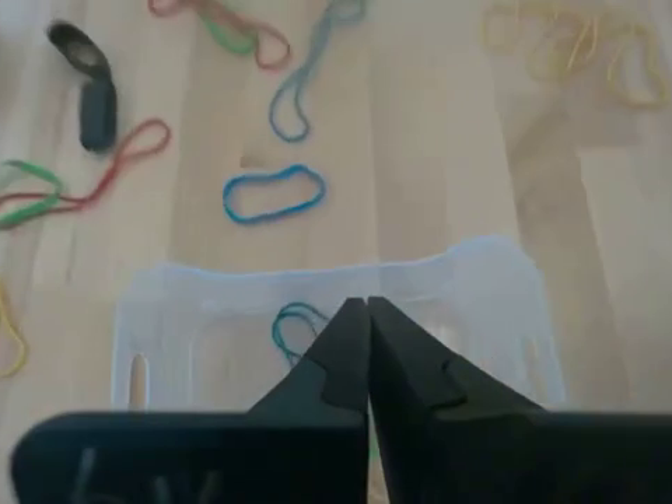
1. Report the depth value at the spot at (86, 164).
321 mm.
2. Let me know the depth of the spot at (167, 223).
306 mm.
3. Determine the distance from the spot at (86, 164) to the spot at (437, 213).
256 mm.
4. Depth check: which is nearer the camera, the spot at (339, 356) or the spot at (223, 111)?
The spot at (339, 356).
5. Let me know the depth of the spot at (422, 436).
63 mm.
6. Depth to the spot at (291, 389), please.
63 mm.
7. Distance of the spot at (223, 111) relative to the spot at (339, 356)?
302 mm.
